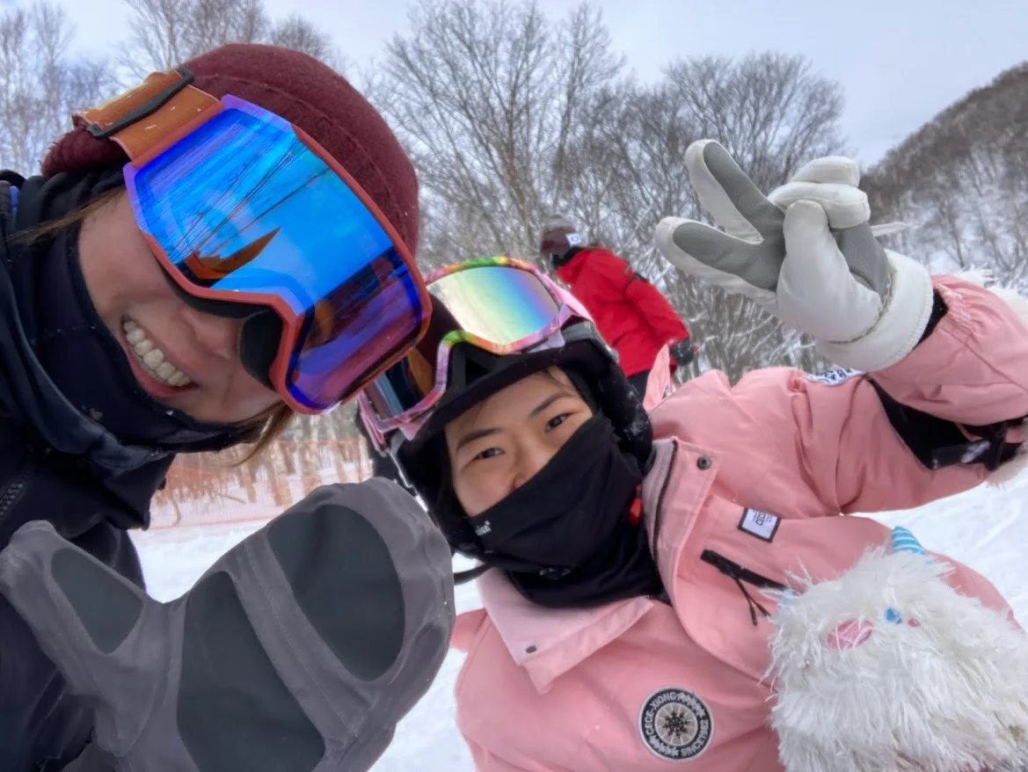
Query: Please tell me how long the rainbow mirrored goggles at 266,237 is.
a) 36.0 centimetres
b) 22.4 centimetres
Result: b)
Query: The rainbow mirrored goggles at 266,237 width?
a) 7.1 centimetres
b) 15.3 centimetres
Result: b)
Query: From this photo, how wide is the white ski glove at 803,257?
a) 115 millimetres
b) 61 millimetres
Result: a)
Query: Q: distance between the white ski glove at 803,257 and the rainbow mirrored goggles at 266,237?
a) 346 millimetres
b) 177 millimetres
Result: a)
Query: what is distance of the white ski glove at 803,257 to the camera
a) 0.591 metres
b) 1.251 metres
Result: a)
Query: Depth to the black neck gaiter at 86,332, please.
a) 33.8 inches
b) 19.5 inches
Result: b)
